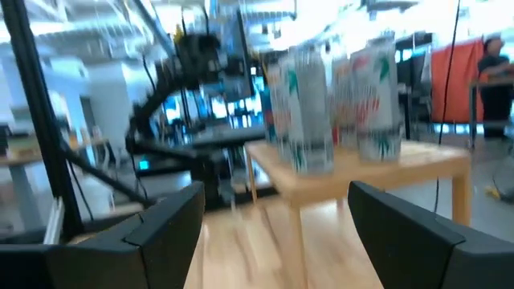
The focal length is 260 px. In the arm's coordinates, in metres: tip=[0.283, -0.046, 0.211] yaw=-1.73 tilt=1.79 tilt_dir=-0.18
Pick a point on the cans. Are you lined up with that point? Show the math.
Cans: pixel (305, 112)
Going straight down, the gripper lands: below the image
Gap right in the image ≈ 0.055 m
Gap up in the image ≈ 0.215 m
Image right, in the arm's axes = (cos(yaw), sin(yaw)) = (cos(-1.73), sin(-1.73)) = (-0.159, -0.987)
Image up, in the arm's axes = (-sin(yaw), cos(yaw)) = (0.987, -0.159)
Move = gap right · image right + gap up · image up = 0.055 · (-0.159, -0.987) + 0.215 · (0.987, -0.159) = (0.203, -0.088) m
Target = tip + move = (0.283, -0.046) + (0.203, -0.088) = (0.486, -0.134) m
Length of the move = √(0.203² + (-0.088)²) = 0.221 m
Lined up (within 0.02 m)? 0.221 ≥ 0.02, so no
